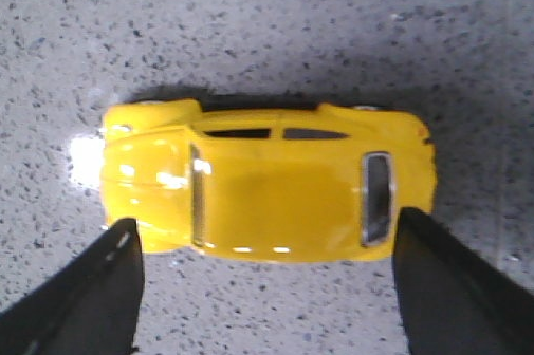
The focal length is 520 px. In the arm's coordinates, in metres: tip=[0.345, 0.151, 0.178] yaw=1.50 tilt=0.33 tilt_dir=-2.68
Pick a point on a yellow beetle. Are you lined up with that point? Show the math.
Yellow beetle: pixel (258, 185)
Where the gripper would land: (294, 219)
Gap right in the picture ≈ -0.010 m
Gap up in the picture ≈ 0.010 m
Picture right, in the arm's axes = (cos(yaw), sin(yaw)) = (cos(1.50), sin(1.50)) = (0.071, 0.997)
Picture up, in the arm's axes = (-sin(yaw), cos(yaw)) = (-0.997, 0.071)
Move = gap right × picture right + gap up × picture up = -0.010 × (0.071, 0.997) + 0.010 × (-0.997, 0.071) = (-0.011, -0.009) m
New position = tip + move = (0.345, 0.151) + (-0.011, -0.009) = (0.334, 0.142) m
Distance to move = √((-0.011)² + (-0.009)²) = 0.014 m
Lined up (within 0.02 m)? 0.014 < 0.02, so yes
